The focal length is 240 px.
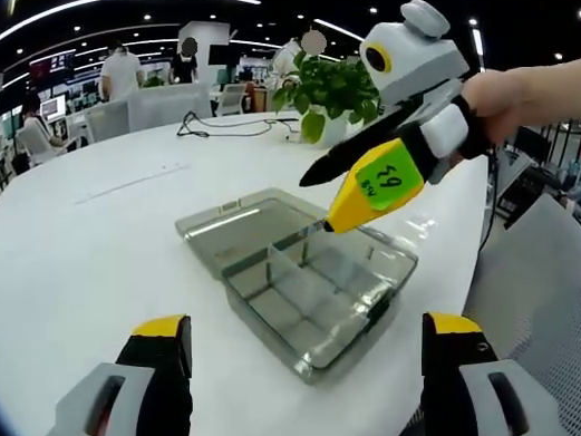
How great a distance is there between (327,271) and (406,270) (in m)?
0.089

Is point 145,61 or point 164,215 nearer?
point 164,215

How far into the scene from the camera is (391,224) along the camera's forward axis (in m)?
0.352

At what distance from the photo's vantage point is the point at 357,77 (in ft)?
1.824

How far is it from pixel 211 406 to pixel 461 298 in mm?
287

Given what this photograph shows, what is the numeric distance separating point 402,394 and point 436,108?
0.207 meters

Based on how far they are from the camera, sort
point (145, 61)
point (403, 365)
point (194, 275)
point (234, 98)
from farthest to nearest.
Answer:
1. point (145, 61)
2. point (234, 98)
3. point (194, 275)
4. point (403, 365)

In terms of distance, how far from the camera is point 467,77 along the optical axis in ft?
0.374

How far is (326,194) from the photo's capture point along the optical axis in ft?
1.384

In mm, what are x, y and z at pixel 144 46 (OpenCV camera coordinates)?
(-3648, -4114, 3727)

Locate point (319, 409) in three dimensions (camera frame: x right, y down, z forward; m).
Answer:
(0.019, 0.143, 0.131)

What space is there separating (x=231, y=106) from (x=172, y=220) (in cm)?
280.4

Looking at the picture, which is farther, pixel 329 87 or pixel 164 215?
pixel 329 87

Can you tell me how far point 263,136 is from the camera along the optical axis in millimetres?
749

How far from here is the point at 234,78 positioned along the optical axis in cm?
328.7

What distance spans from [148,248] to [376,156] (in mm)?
285

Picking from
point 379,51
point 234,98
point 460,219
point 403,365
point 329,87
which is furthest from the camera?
point 234,98

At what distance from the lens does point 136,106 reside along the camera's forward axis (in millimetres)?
813

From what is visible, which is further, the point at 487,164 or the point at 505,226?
the point at 505,226

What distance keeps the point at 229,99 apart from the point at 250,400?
3.009 m

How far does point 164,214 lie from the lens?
0.329 m

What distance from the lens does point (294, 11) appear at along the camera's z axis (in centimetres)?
356.9

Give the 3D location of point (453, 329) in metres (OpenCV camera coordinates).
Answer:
(0.072, 0.051, 0.078)
